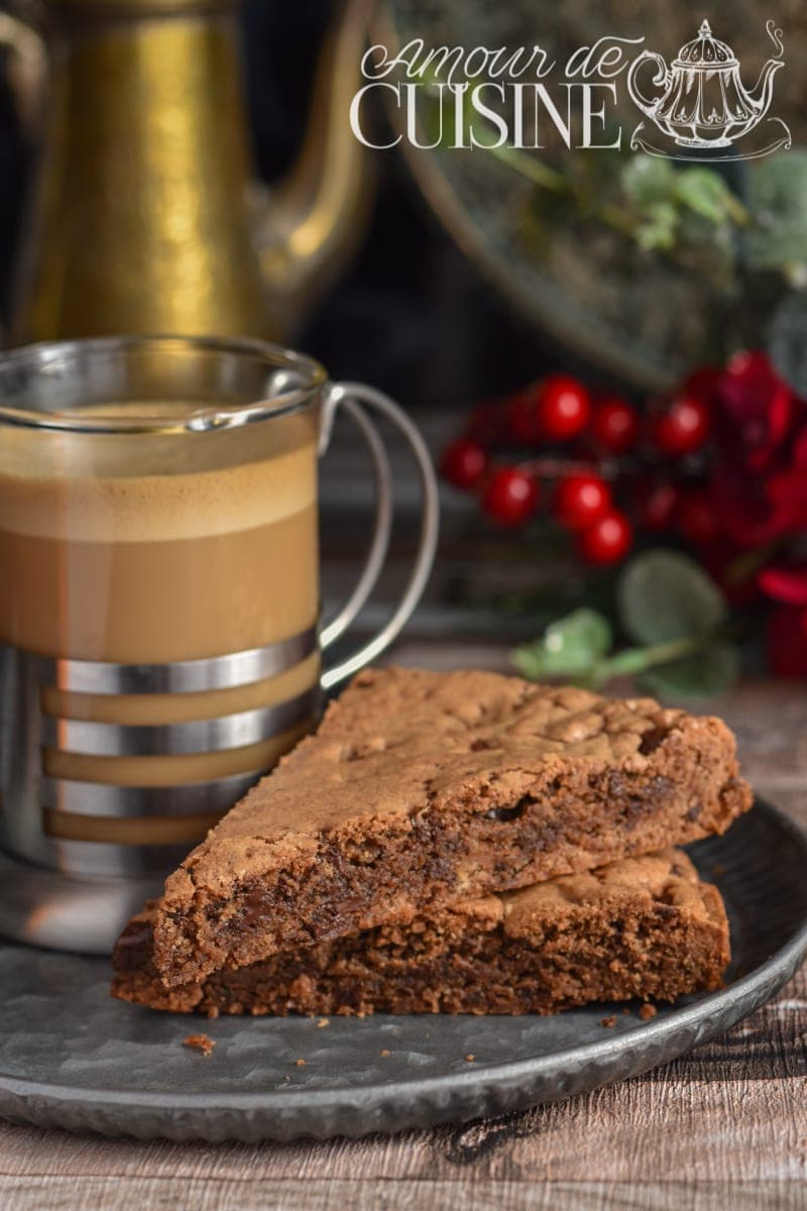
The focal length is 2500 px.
The scene depth at the cookie slice seen at (480, 951) is 0.494 m.
The range from the camera to the metal mug handle seen at (382, 521) is 0.573 m.
The z-distance from the camera to the spot at pixel (272, 717) is 0.532 m.
The distance from the camera to the berry cluster is 0.674 m.
Relative to the camera, the spot at pixel (293, 297) sits at a depth of 0.723 m.
The segment joining the berry cluster seen at (588, 464) and the metal mug handle seen at (382, 521) has a length of 0.116 m.
The depth of the spot at pixel (508, 379) is 0.860 m.
In this image, the depth of the spot at pixel (103, 9) is roughly 0.643 m.
